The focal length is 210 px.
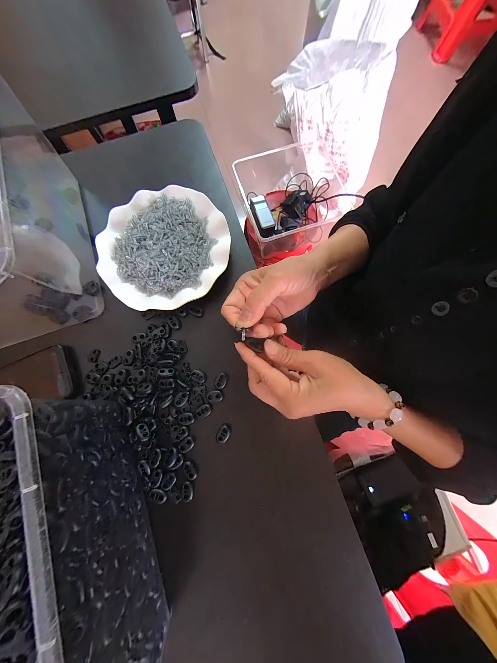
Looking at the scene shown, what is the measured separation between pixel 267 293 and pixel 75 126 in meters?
0.514

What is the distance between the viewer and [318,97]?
0.581m

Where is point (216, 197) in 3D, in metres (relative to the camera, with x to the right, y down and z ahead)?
(-0.051, -0.215, 0.336)

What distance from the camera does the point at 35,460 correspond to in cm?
13.2

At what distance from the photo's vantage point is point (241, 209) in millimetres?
1798

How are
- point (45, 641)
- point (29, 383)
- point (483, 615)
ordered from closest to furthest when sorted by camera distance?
1. point (45, 641)
2. point (29, 383)
3. point (483, 615)

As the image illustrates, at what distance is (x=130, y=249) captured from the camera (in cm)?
28.0

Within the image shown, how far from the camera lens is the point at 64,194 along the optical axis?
0.336m

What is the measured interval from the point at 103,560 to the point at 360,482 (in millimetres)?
544

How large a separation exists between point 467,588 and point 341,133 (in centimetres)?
114.0

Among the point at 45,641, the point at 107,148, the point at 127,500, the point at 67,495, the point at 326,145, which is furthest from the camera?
the point at 326,145

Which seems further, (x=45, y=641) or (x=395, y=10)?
(x=395, y=10)

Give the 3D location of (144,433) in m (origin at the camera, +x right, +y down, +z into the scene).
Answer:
(-0.124, 0.122, 0.249)

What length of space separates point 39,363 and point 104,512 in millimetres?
212

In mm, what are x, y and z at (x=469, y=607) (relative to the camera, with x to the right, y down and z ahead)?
(431, 537, 407)

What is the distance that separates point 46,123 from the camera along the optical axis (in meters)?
0.967

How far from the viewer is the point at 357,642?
0.239 metres

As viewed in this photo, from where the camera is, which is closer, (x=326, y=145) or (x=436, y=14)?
(x=326, y=145)

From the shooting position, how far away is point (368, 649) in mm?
231

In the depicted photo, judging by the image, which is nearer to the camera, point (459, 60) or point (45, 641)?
point (45, 641)

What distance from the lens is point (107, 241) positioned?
0.298 m

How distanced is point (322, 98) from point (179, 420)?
0.870m

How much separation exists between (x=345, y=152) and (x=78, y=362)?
0.890 metres
